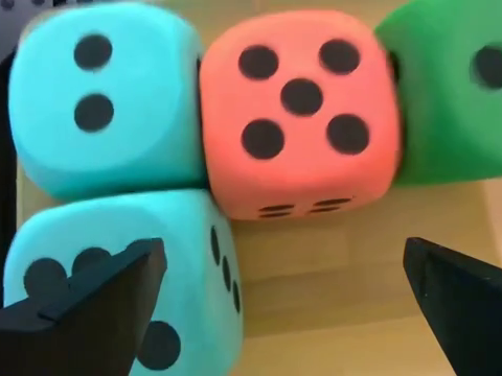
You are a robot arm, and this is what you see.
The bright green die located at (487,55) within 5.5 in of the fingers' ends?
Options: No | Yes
Yes
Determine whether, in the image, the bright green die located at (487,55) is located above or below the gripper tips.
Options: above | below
above
